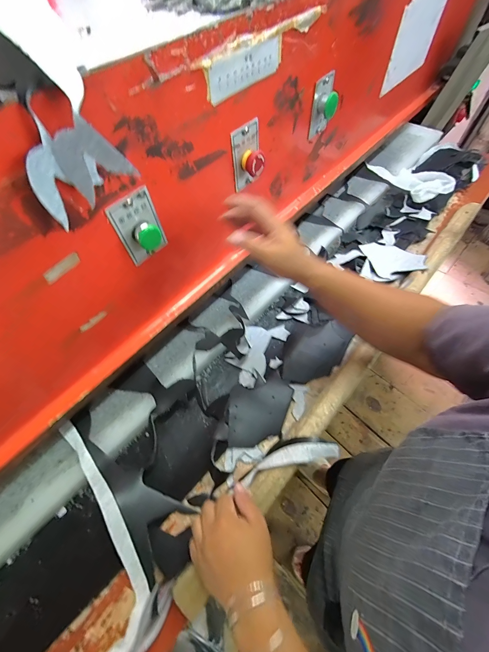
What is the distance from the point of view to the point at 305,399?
47.8 centimetres

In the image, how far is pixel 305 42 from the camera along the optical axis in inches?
15.34

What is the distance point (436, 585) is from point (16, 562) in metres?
0.541

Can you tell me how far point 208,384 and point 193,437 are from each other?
97 millimetres

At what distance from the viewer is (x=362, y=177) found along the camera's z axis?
0.752m

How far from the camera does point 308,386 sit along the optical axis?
489 millimetres

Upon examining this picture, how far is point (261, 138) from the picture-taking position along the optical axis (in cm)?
44.9

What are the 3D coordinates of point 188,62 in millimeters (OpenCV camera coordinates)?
(-59, -281, 290)

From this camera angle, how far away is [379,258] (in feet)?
2.044

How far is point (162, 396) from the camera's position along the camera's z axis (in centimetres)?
47.5

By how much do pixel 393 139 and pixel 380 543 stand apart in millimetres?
993

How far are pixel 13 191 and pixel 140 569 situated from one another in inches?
18.22

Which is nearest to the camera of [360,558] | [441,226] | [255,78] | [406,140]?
[360,558]

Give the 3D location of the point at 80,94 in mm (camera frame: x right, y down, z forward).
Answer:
(-136, -192, 226)

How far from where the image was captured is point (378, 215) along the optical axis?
0.686 m

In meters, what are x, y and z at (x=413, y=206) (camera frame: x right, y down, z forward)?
(0.434, -0.307, 0.701)

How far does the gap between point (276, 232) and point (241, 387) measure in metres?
0.275

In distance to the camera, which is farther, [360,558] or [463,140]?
[463,140]

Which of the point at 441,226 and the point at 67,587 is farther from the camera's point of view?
the point at 441,226

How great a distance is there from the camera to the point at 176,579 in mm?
339

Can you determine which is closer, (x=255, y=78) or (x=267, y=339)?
(x=255, y=78)

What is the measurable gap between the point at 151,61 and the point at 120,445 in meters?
0.503

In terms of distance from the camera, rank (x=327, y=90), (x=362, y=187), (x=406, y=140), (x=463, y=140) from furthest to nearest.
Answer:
(x=463, y=140) > (x=406, y=140) > (x=362, y=187) > (x=327, y=90)
